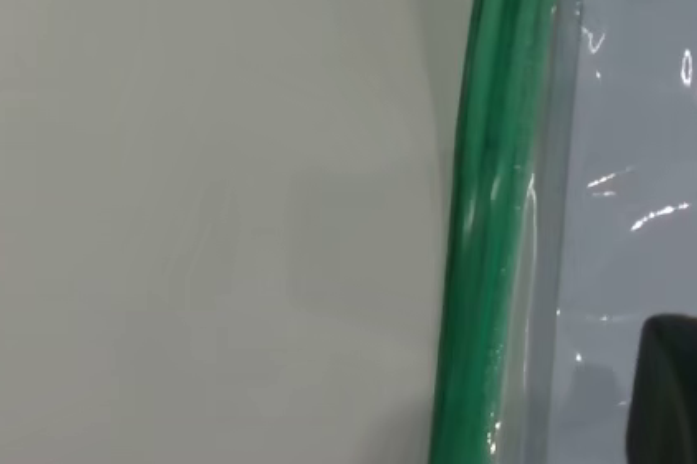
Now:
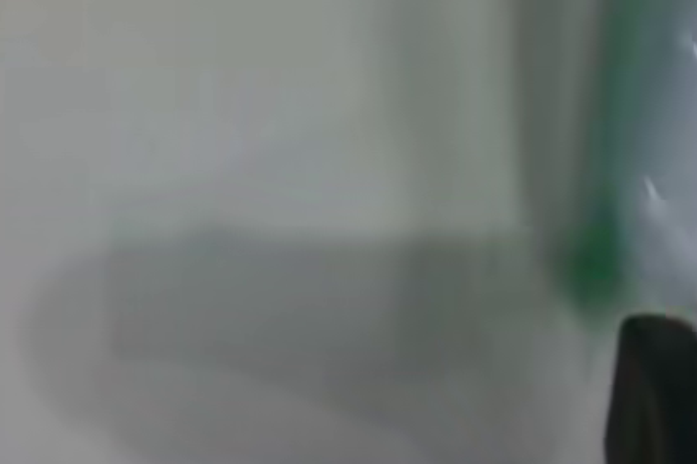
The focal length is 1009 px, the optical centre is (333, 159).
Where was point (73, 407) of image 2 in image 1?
out of view
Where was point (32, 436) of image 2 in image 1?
out of view
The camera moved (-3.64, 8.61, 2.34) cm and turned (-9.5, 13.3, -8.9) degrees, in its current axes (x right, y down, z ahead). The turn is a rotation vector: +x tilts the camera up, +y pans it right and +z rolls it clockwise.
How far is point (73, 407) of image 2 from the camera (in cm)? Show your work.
In image 1: out of view, so can't triangulate
Estimated depth: about 15.6 cm
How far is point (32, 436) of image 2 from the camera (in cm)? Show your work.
In image 1: out of view, so can't triangulate
Estimated depth: about 15.5 cm
